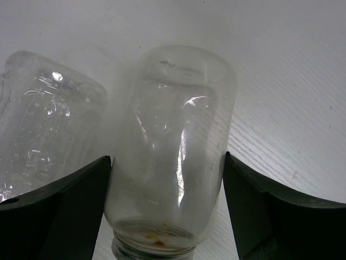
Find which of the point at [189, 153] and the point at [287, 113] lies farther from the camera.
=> The point at [287, 113] is the farther one.
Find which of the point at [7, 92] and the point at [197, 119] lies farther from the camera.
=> The point at [7, 92] is the farther one.
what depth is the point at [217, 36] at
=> Roughly 182 mm.
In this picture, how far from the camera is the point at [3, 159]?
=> I'd estimate 172 mm.
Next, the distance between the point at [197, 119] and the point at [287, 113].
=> Straight line: 83 mm.
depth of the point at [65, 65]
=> Somewhere near 178 mm.
